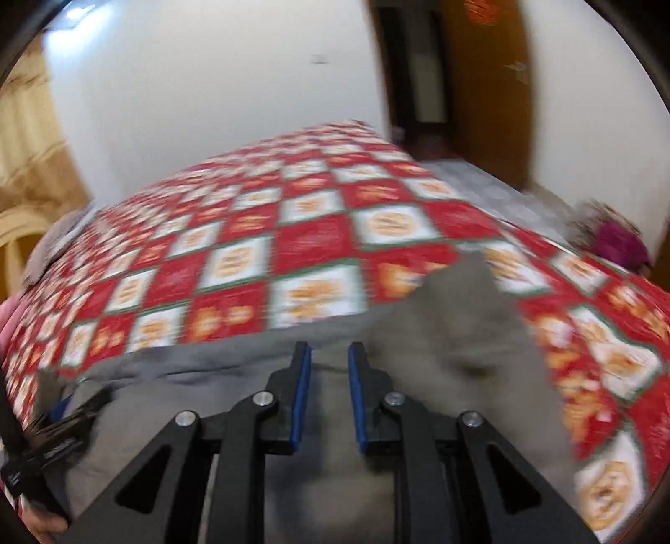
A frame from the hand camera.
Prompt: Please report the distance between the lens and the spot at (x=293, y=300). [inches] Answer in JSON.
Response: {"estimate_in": 9.2}

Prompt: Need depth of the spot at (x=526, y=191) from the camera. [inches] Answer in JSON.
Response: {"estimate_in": 54.8}

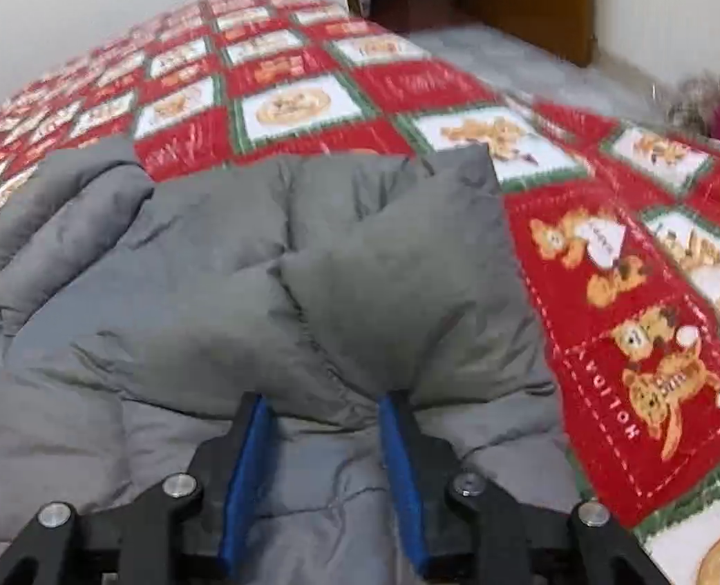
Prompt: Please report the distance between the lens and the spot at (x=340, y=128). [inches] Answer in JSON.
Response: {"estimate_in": 9.7}

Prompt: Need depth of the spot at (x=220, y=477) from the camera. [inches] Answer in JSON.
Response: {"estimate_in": 3.1}

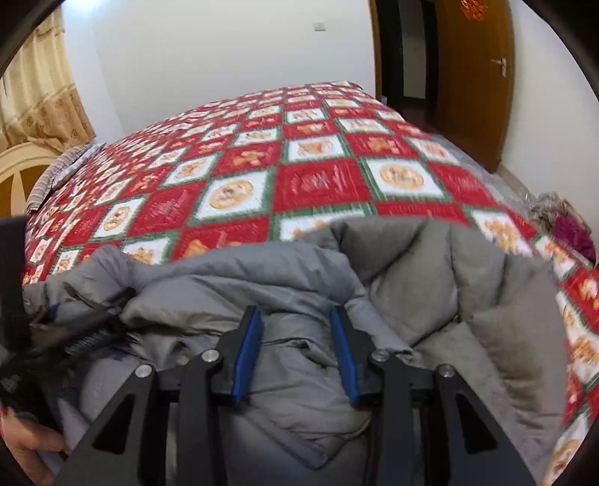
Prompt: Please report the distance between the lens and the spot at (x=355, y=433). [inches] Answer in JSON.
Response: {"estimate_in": 2.8}

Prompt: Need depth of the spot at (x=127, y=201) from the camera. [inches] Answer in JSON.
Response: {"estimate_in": 11.7}

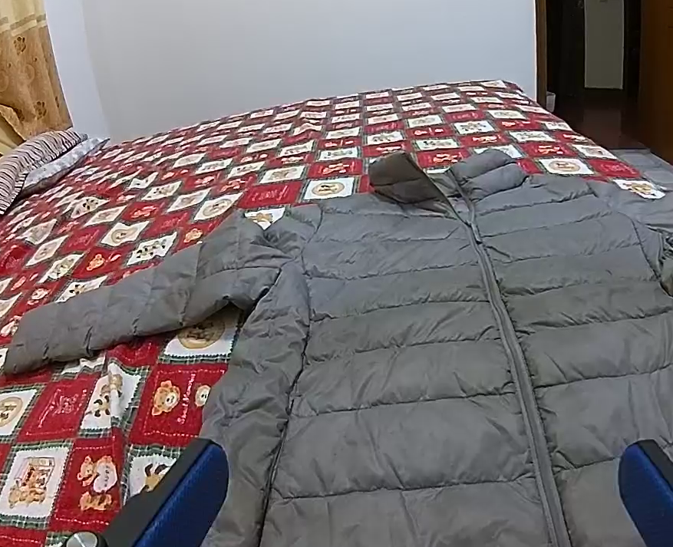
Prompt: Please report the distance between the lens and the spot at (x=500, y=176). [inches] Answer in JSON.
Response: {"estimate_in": 23.4}

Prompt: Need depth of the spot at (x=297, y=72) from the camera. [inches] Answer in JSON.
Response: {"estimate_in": 88.6}

